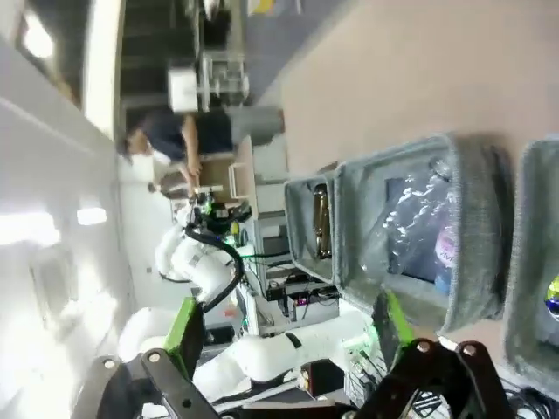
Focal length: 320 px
pixel (147, 205) compared to pixel (30, 254), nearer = pixel (30, 254)
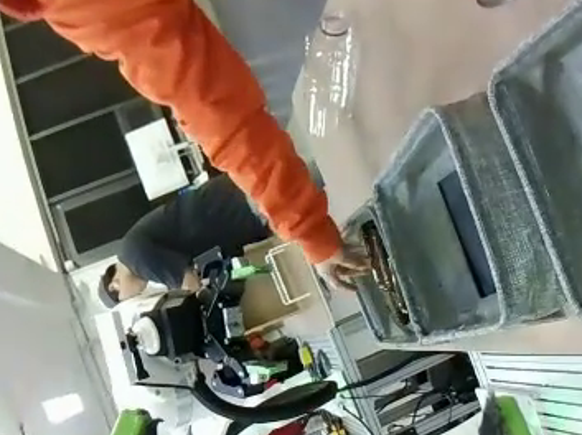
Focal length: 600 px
pixel (7, 429) compared to pixel (60, 310), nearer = pixel (7, 429)
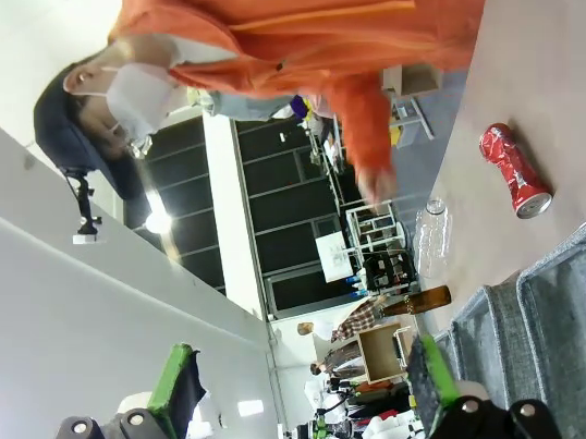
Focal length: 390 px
pixel (155, 305) compared to pixel (315, 191), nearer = pixel (155, 305)
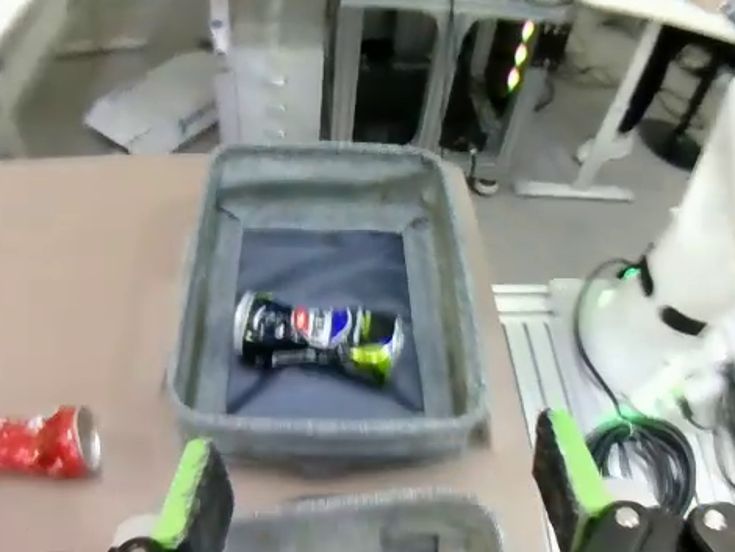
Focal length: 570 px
pixel (144, 405) compared to pixel (280, 108), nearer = pixel (144, 405)
